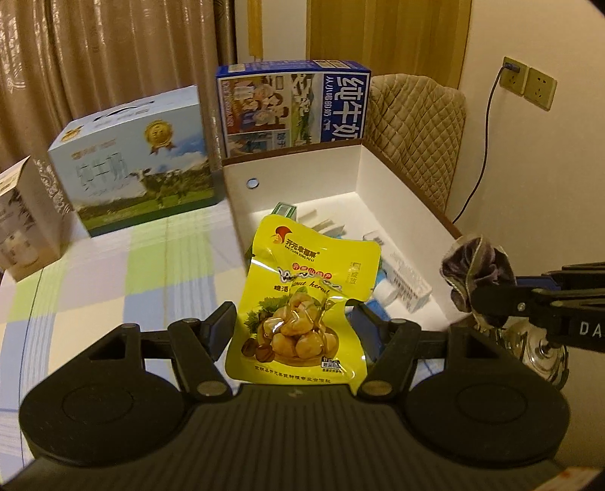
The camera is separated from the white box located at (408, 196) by 15 inches.
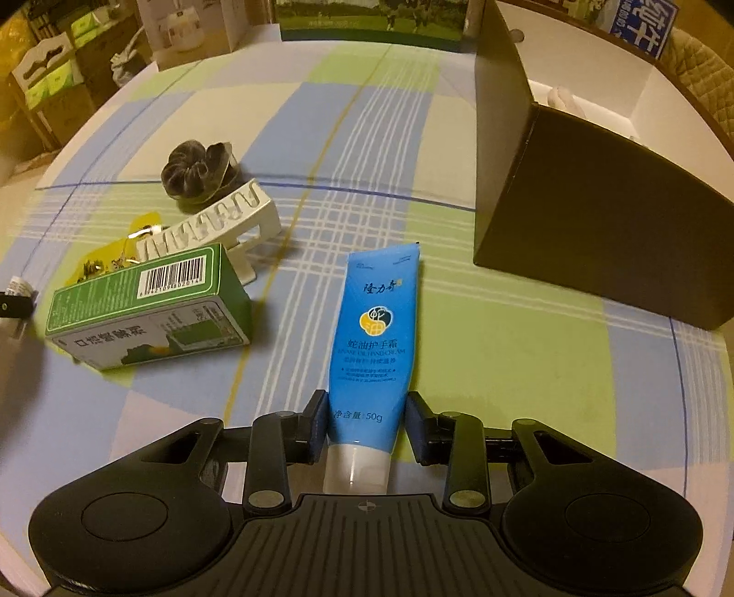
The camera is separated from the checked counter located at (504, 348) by 7 inches.
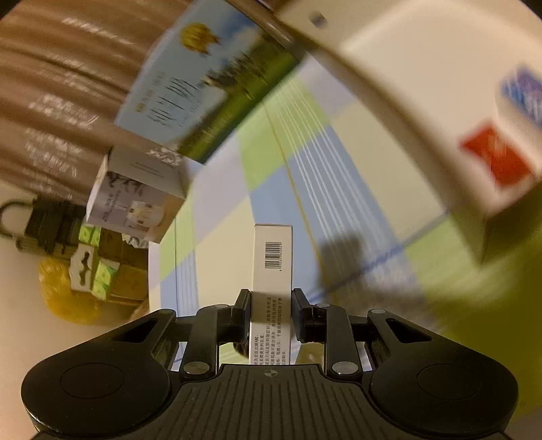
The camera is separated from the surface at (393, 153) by 8 inches.
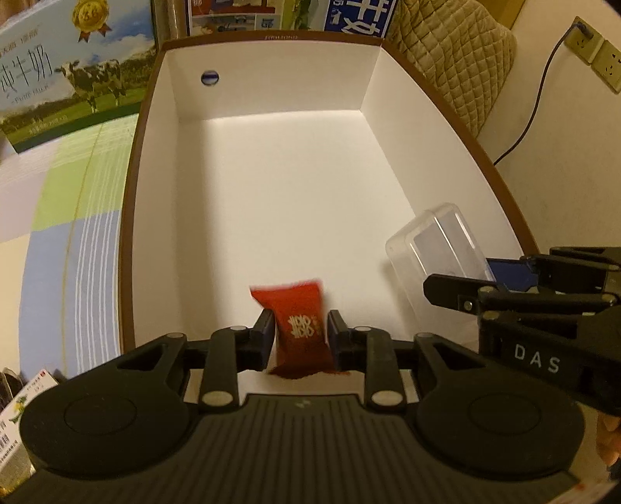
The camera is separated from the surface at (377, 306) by 10 inches.
